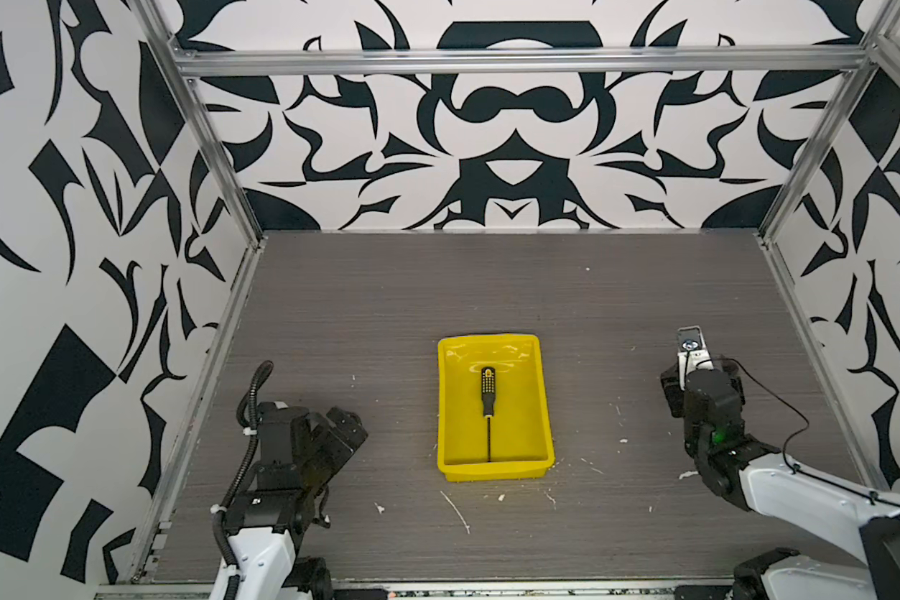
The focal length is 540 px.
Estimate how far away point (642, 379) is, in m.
0.995
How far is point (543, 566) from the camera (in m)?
0.803
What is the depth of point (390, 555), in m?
0.808
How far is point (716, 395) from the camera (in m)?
0.671
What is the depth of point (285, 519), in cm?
57.8
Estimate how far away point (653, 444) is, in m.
0.919
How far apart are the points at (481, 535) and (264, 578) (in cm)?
37.5
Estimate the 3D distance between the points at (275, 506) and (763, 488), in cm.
54.1
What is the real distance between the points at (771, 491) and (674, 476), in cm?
29.9
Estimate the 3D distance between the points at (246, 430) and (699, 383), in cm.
56.1
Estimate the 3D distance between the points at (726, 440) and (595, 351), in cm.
36.0
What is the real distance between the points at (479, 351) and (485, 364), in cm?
3.3
